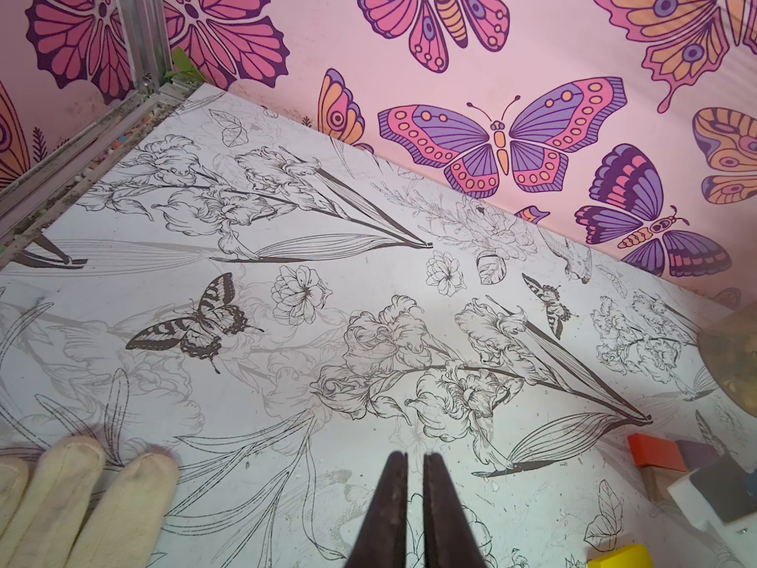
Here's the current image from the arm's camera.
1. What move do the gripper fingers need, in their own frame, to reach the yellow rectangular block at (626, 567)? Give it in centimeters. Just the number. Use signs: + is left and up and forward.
(-18.0, -24.5, 8.9)
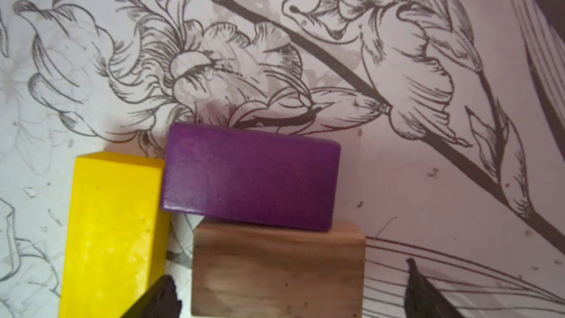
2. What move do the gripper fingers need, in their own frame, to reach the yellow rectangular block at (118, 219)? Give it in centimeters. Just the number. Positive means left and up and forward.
(6.0, 1.7, 1.3)
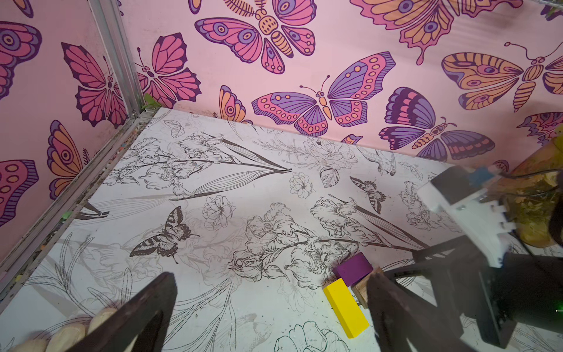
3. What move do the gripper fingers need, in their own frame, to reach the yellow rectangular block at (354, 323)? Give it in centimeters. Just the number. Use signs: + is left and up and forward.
(-10.9, -19.5, 8.6)
